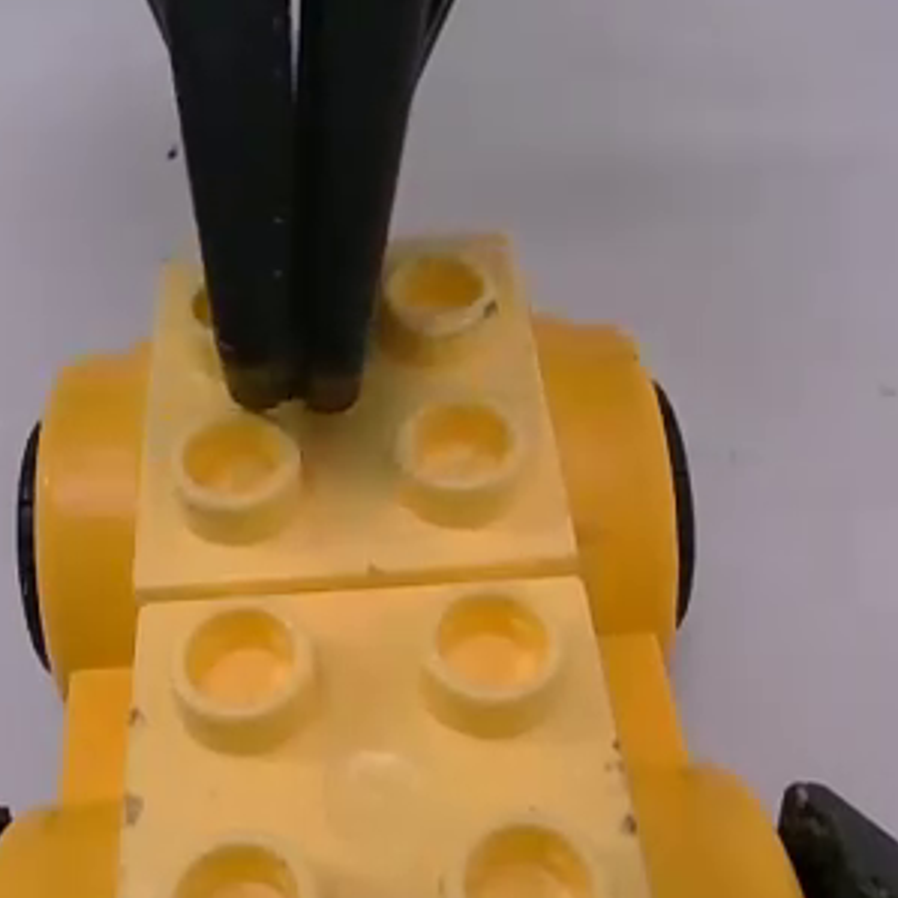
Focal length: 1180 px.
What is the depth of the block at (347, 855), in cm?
7.1
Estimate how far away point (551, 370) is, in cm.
10.6
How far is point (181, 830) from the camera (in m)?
0.07
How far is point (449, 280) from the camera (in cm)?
9.8
